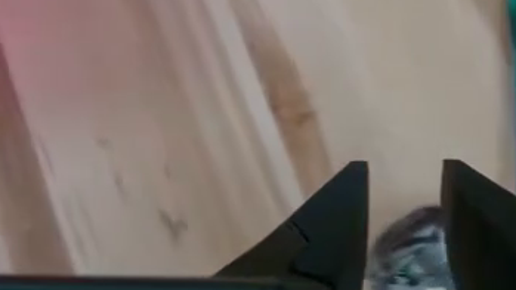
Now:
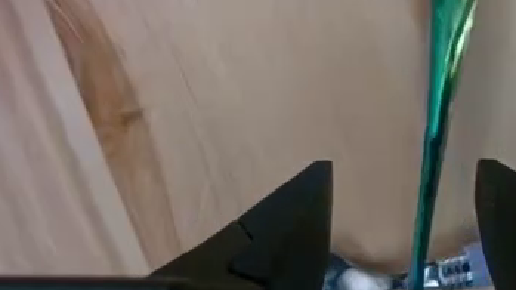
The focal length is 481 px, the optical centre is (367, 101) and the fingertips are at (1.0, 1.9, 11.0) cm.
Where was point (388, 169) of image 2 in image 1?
[487, 149]
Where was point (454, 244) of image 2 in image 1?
out of view
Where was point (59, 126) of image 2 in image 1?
[252, 126]
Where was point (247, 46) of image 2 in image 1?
[385, 67]
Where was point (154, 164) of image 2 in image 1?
[322, 151]
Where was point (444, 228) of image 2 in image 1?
out of view
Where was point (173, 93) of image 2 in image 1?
[335, 100]
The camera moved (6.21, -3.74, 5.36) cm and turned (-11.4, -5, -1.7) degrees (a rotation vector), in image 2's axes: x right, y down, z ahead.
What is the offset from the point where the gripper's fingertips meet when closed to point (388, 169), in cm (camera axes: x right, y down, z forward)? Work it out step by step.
Match in image 1: (487, 149)
Lens distortion: small
Without the rotation = (487, 149) rotated by (11.4, 5, 1.7) degrees = (533, 57)
Disparity in x = 533 - 388 = 145 px
Pixels from centre = 533 - 367 = 166 px
Depth = (focal length × move right - pixels from centre × move ahead) / disparity = (481 × 6.21 - 166 × 5.36) / 145 = (2987.01 - 889.76) / 145 = 2097.25 / 145 = 14.5 cm
Right of the camera = (x - centre x) × depth / focal length = (388 - 367) × 14.5 / 481 = 0.6 cm
Down from the camera = (y - centre y) × depth / focal length = (169 - 101) × 14.5 / 481 = 2.0 cm
Offset = (right, down, depth) - fingertips = (0.6, 2.0, 14.5) - (1.0, 1.9, 11.0) = (-0.4, 0.1, 3.5) cm
Between the fingers? no
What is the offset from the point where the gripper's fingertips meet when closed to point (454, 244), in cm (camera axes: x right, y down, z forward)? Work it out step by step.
Match in image 1: out of view, so can't triangulate
Depth ≈ 14.5 cm
Right of the camera = (x - centre x) × depth / focal length = (454 - 367) × 14.5 / 481 = 2.6 cm
Down from the camera = (y - centre y) × depth / focal length = (244 - 101) × 14.5 / 481 = 4.3 cm
Offset = (right, down, depth) - fingertips = (2.6, 4.3, 14.5) - (1.0, 1.9, 11.0) = (1.6, 2.4, 3.5) cm
Between the fingers? no
